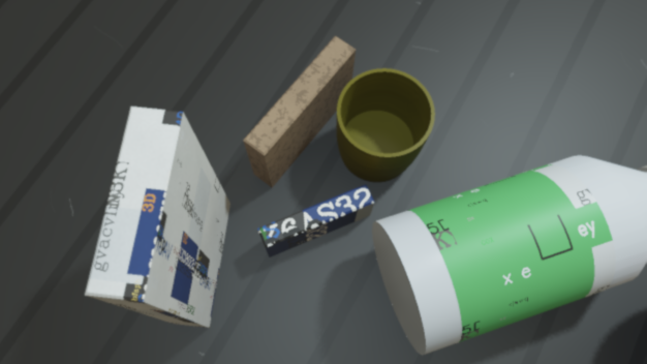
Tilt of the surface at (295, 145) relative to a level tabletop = 90 deg
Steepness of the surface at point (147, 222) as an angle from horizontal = 0 deg
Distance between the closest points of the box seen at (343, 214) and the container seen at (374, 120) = 0.7 cm
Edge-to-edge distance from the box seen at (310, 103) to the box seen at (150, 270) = 1.9 cm
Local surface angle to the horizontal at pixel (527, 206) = 22 deg
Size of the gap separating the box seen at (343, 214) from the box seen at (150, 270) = 1.8 cm
